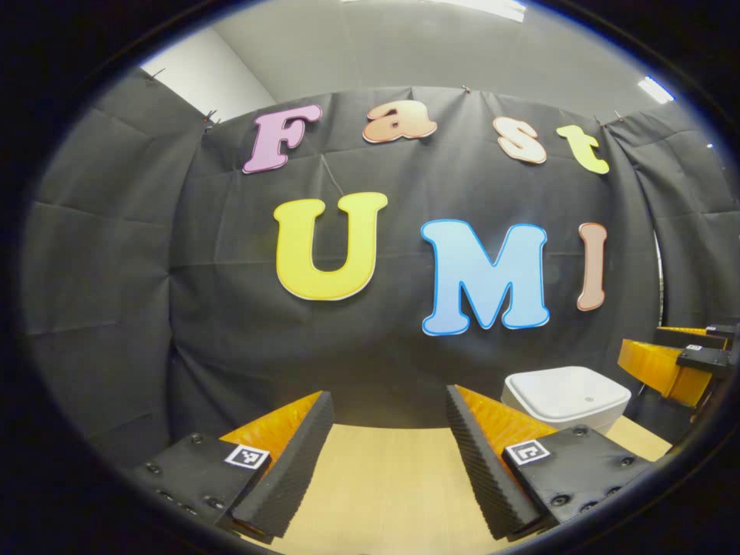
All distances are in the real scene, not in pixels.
1. Distance, point <390, 99> to point <527, 190>? Use a full sentence.
The distance from point <390, 99> to point <527, 190> is 0.678 m.
2. Compared with point <199, 262>, is point <527, 190> closer to the camera? (Y/N)
Y.
3. Nearer to camera: point <350, 344>, or point <460, 439>? Use a full sentence.
Weighing point <350, 344> against point <460, 439> for camera distance, the nearer is point <460, 439>.
4. For my depth test, please say which of point <387, 309> and point <390, 99> is the farther object. Use a full sentence.
Of point <387, 309> and point <390, 99>, the more remote from the camera is point <390, 99>.
5. What is the depth value of point <345, 129>? Use a full sentence.
The distance between the camera and point <345, 129> comes out to 0.751 m.
